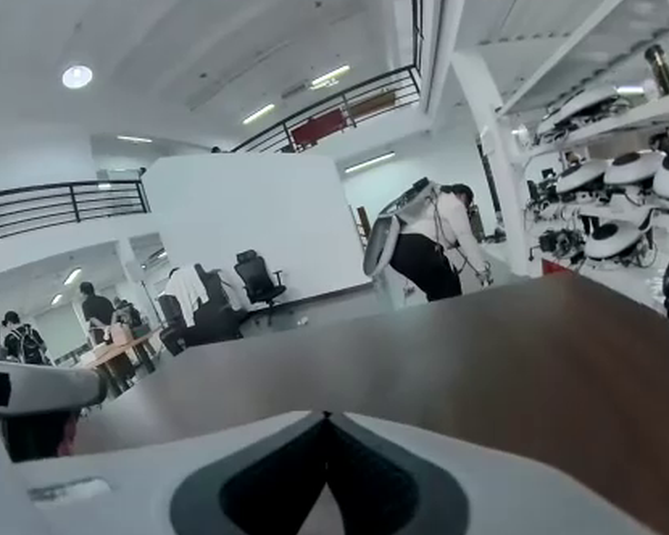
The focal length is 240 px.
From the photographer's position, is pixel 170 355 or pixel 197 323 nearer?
pixel 197 323

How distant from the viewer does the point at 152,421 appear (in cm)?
35.8

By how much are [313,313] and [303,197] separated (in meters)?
1.698

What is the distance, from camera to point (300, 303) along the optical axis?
12.831 ft

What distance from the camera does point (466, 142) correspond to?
454.6 cm

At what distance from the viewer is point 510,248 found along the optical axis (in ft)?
7.270

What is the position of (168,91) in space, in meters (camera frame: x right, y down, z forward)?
(-4.045, -4.484, 4.646)

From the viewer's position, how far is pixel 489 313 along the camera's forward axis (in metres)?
0.392

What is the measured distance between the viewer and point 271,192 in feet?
11.787

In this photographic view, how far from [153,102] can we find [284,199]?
200.18 inches

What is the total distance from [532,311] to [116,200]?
6117mm

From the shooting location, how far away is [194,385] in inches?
18.72

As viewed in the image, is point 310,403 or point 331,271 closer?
point 310,403

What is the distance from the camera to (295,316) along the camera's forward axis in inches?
133.71

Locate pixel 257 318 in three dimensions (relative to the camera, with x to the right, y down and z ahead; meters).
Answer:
(-1.317, 0.854, 3.938)

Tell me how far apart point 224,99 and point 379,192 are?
17.463 feet

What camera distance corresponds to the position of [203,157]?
3679mm

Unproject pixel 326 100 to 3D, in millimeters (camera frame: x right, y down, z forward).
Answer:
(-150, -3431, 4511)

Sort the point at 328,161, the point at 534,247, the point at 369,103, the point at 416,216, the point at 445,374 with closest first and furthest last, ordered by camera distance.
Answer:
the point at 445,374 < the point at 416,216 < the point at 534,247 < the point at 328,161 < the point at 369,103

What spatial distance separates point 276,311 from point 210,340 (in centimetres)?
192.2

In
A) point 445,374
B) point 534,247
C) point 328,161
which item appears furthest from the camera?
point 328,161

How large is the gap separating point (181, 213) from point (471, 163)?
587.2cm

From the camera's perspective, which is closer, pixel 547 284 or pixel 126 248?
pixel 547 284
